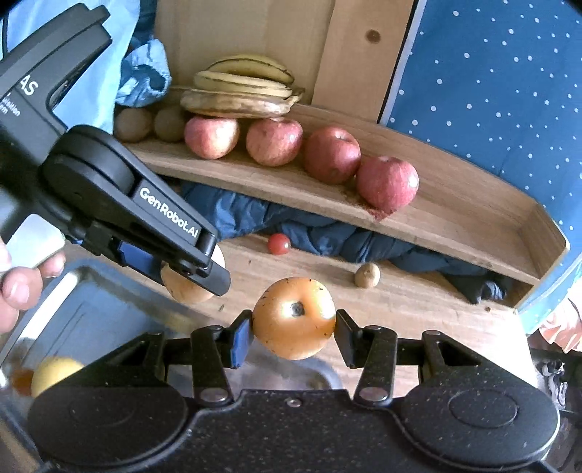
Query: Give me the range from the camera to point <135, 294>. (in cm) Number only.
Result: 22.1
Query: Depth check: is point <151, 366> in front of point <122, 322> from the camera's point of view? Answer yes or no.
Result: yes
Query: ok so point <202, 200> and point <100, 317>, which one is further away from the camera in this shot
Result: point <202, 200>
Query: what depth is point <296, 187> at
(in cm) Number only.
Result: 29.1
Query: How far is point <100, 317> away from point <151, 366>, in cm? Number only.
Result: 20.2
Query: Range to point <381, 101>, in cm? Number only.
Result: 29.0
